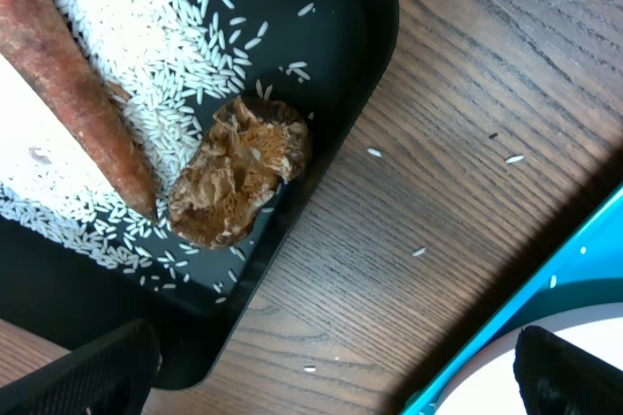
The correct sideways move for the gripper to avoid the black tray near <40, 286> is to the right.
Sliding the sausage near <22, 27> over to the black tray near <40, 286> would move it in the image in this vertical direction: down.
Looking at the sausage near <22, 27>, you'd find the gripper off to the right in this shot.
